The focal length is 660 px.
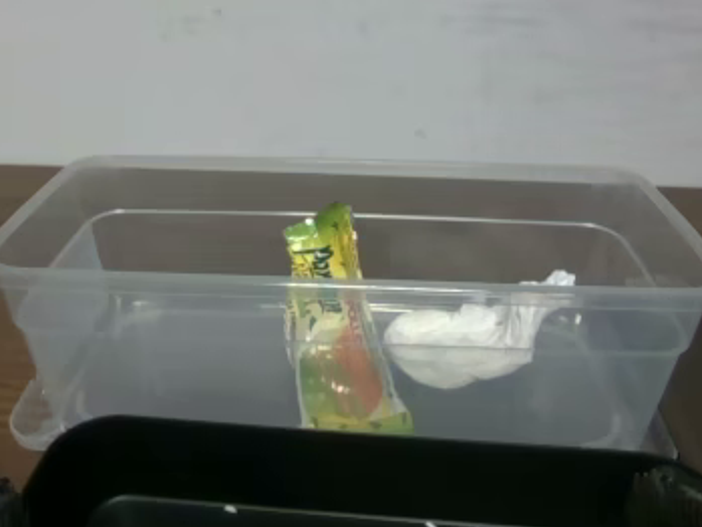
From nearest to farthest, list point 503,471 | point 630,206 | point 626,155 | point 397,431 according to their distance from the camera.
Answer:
point 503,471 → point 397,431 → point 630,206 → point 626,155

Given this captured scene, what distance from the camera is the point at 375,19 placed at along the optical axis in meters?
0.546

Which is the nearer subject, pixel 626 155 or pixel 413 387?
pixel 413 387

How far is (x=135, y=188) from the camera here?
14.75 inches

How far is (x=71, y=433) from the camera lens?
0.872 ft

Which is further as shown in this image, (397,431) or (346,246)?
(346,246)

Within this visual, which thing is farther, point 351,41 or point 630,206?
point 351,41

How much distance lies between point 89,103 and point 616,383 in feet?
1.646

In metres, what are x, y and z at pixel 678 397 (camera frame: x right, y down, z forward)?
(0.176, 0.072, 0.357)

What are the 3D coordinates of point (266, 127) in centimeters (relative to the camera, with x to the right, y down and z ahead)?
(-7.8, -12.3, 59.4)

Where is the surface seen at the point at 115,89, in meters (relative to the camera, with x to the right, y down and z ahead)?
(-0.210, -0.155, 0.576)

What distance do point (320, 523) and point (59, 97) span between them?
474 mm

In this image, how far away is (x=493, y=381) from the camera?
284 mm

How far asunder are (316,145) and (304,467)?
0.382m

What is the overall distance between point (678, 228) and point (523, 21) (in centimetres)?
30.4

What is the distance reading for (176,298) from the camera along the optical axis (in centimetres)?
26.7

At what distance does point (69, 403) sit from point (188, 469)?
0.248 feet

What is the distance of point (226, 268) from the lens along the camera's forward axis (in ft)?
1.306

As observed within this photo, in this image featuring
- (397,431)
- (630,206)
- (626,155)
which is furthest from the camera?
(626,155)

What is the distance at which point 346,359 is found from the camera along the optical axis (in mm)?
283

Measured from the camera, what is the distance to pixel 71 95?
58.0 cm

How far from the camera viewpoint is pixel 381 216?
38.2 cm

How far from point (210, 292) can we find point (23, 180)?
425 millimetres
